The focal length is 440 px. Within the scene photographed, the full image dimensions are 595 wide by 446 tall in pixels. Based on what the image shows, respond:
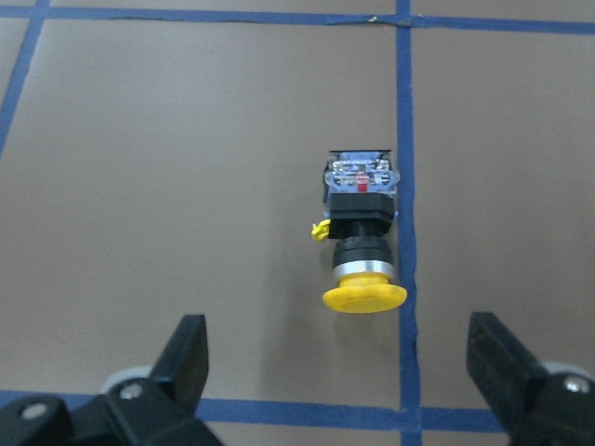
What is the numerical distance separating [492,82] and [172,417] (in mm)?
262

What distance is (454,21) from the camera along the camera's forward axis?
28.4 cm

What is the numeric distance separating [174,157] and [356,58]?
0.129 meters

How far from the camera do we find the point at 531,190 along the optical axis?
0.799 feet

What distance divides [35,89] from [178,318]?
6.81 inches

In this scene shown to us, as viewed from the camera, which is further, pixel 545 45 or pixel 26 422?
pixel 545 45

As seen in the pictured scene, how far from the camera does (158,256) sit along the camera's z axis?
23.1 centimetres

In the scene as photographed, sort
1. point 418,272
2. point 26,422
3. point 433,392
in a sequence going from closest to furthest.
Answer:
point 26,422
point 433,392
point 418,272

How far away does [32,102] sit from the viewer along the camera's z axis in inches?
10.43

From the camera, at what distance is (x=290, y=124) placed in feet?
0.848

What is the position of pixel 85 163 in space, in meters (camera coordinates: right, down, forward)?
(-0.127, -0.033, 0.250)

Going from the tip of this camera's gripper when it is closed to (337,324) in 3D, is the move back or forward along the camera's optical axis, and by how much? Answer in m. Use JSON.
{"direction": "forward", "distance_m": 0.060}

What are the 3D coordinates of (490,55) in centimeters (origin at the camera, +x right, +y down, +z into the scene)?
(11.7, -10.5, 27.5)

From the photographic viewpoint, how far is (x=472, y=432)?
20.2cm

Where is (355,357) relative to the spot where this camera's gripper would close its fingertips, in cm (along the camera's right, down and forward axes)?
(1.3, 2.8, 5.5)

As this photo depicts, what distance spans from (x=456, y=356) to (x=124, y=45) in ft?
0.887

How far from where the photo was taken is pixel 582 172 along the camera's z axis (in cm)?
24.7

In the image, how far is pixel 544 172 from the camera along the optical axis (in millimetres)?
247

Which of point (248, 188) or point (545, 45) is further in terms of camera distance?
point (545, 45)

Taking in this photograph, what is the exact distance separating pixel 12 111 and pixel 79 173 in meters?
0.063

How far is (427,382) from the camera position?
210mm

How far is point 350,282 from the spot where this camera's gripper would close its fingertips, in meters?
0.040

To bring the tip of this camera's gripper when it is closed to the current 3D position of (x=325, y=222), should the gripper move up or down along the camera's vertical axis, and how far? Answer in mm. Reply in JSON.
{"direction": "up", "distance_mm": 38}

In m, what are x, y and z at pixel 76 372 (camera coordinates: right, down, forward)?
(-0.112, 0.074, 0.212)

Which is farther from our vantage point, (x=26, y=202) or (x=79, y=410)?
(x=26, y=202)

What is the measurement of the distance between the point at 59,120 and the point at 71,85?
2.6 centimetres

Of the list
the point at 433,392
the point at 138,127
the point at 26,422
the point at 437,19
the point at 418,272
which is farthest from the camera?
the point at 437,19
